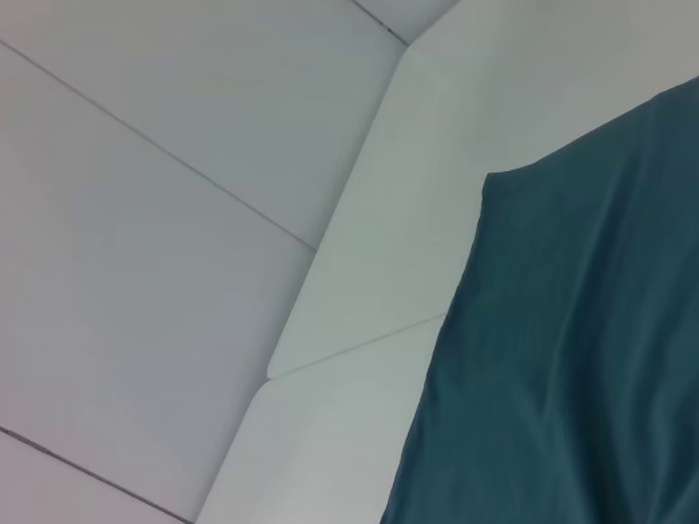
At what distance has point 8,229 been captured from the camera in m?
0.886

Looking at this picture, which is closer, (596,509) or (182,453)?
(596,509)

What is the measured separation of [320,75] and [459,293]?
576 millimetres

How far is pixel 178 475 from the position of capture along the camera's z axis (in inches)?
36.48

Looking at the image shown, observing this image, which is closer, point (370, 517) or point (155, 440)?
point (370, 517)

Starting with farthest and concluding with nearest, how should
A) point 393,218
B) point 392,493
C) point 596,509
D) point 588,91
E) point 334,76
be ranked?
point 334,76, point 393,218, point 588,91, point 392,493, point 596,509

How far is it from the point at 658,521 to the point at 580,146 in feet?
1.088

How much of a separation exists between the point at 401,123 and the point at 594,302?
2.038 ft

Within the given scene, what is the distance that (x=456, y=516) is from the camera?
1.690 feet

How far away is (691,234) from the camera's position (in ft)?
1.561

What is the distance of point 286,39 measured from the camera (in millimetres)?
1132

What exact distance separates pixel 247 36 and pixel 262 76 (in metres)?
0.058

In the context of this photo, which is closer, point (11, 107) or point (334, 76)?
point (11, 107)

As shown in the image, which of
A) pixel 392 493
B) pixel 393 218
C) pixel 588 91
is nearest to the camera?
pixel 392 493

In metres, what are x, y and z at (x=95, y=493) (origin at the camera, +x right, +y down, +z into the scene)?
(-0.273, 0.249, 0.877)

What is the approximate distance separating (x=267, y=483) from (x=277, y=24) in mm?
638

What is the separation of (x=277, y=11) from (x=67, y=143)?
36.7 cm

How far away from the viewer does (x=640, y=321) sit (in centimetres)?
47.2

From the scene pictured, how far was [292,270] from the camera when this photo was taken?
1059 millimetres

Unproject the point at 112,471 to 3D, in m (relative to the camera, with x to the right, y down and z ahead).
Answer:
(-0.259, 0.229, 0.891)

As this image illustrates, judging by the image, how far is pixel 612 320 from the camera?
49.3cm

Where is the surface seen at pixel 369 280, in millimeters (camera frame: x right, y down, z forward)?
(22, 19, 871)

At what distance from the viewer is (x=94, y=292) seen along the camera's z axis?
919 mm
